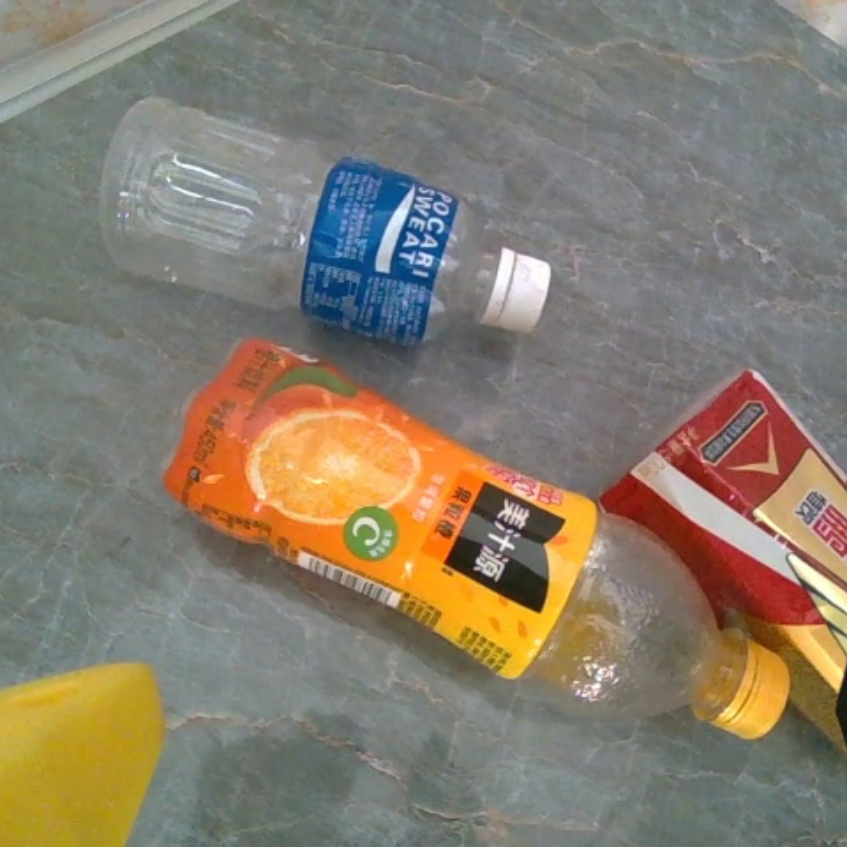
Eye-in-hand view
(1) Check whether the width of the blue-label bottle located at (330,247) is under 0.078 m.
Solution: Yep
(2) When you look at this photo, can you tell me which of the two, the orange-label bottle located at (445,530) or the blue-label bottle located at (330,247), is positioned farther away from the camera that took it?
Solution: The blue-label bottle
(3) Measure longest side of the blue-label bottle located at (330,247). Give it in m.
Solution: 0.159 m
